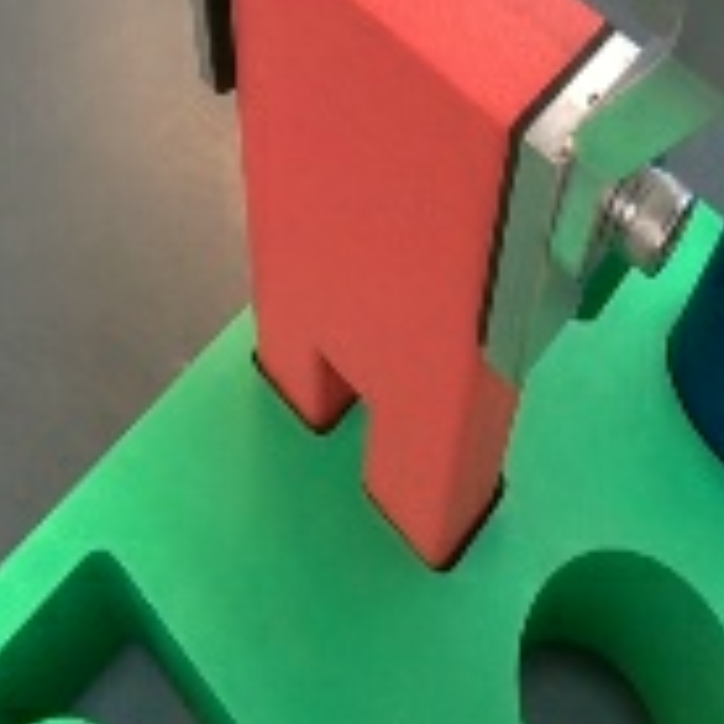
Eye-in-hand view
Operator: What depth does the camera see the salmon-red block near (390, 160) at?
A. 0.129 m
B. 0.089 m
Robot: A
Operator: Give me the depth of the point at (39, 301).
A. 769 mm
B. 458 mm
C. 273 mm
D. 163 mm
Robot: C
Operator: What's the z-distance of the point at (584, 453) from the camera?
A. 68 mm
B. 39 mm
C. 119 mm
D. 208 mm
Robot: D
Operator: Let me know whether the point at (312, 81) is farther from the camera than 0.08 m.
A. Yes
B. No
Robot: A
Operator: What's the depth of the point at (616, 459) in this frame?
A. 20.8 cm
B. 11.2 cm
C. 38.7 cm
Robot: A
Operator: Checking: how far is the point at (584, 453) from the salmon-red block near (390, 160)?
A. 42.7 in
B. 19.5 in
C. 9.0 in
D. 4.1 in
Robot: D
